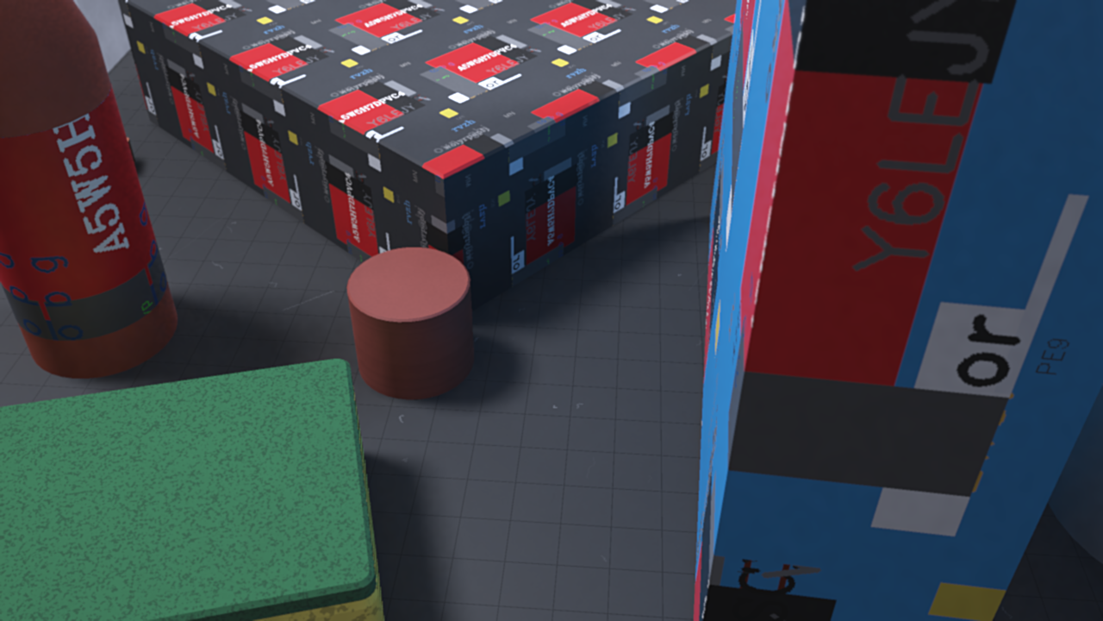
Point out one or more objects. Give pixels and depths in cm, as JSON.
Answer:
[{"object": "cylinder", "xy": [412, 322], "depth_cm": 28.1}]

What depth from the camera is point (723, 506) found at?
7.40 inches

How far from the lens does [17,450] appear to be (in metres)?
0.24

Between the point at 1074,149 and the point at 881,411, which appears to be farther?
the point at 881,411

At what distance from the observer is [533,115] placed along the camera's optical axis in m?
0.32

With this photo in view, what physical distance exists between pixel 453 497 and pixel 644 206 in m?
0.15

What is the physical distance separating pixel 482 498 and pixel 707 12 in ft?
0.70

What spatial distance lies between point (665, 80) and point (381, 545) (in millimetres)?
187

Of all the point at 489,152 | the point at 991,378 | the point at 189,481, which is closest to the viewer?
the point at 991,378

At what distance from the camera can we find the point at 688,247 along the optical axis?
1.185 ft

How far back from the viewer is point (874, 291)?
0.504ft

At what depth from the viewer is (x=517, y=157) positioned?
1.028 ft

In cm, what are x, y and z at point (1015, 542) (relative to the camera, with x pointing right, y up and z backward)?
(8.3, -4.1, -18.3)

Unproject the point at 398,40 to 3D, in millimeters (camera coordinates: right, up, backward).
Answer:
(-54, 96, -364)

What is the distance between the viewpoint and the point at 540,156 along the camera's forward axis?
12.66 inches

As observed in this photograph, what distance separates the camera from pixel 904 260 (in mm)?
150

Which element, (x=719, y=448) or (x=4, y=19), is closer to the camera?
(x=719, y=448)

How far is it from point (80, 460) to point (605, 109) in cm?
19.0
